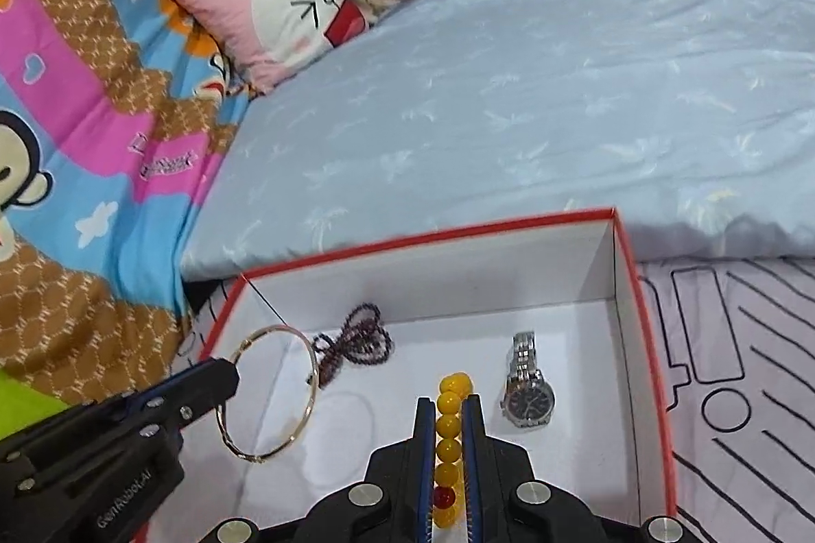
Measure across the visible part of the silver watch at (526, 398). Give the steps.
True size ≈ 3.9 cm
Endpoints: (511, 351), (536, 426)
Size in the image = √((536 - 511)² + (426 - 351)²) = 79 px
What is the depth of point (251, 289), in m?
0.259
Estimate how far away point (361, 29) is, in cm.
80.7
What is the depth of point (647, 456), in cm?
14.4
